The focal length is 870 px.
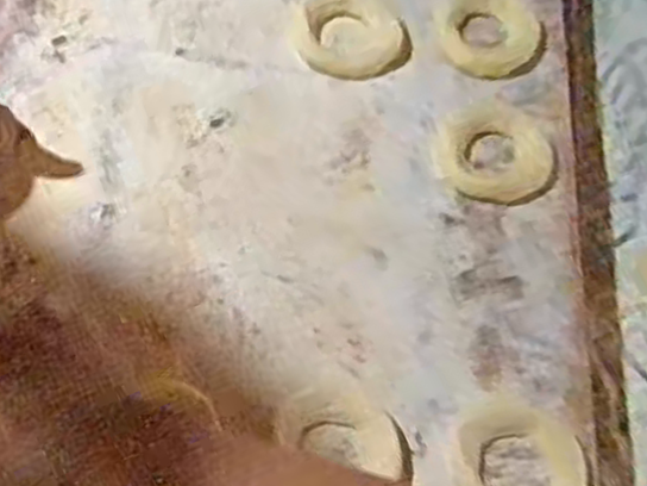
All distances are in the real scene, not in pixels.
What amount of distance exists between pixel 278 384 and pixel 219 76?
0.24m

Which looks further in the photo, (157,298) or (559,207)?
(559,207)

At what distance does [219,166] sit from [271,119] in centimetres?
5.5

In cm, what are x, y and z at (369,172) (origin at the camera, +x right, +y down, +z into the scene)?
(2.7, -4.9, 63.1)

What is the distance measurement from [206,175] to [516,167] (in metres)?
0.21

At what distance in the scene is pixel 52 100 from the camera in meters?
0.61

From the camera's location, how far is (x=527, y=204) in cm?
63.7

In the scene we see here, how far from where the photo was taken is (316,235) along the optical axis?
602 mm

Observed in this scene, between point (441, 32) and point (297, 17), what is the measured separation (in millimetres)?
105

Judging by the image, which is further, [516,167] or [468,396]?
[516,167]

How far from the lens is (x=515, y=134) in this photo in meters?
0.66

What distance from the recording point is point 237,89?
0.64 meters

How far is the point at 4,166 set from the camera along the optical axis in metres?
0.58

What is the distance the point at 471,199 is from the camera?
63.7 cm

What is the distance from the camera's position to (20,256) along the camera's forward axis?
0.55 metres

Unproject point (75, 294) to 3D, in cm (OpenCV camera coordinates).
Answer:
(-16.4, 3.3, 55.1)

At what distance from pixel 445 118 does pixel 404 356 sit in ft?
0.60

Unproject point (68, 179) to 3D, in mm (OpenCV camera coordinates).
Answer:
(-179, -46, 587)

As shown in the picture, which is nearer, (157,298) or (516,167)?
(157,298)

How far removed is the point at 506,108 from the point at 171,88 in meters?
0.24

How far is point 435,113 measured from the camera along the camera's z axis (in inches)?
25.96
